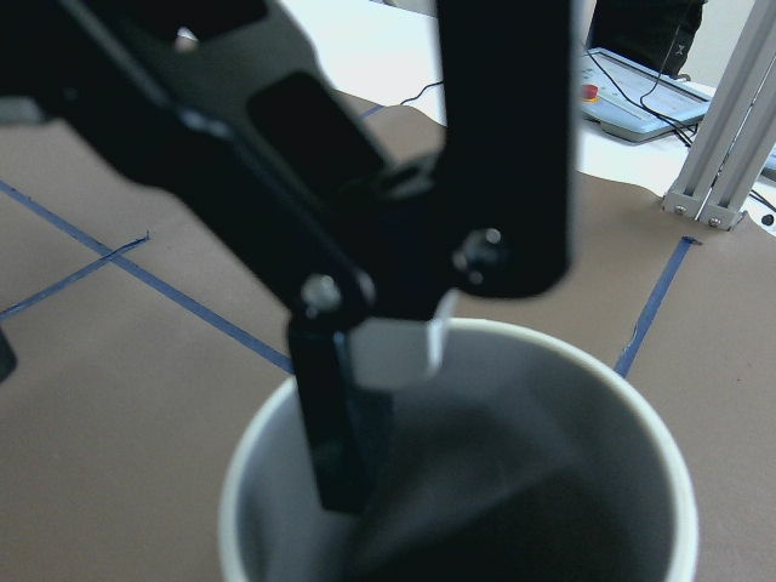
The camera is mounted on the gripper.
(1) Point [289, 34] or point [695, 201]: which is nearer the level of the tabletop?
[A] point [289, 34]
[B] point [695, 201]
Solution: B
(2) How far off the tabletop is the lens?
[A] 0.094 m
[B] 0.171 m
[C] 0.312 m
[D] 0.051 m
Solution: C
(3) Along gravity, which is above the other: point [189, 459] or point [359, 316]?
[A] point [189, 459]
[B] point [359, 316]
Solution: B
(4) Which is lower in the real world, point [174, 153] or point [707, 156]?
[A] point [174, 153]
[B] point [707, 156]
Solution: B
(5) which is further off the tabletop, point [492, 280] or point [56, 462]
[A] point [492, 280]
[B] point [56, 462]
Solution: A
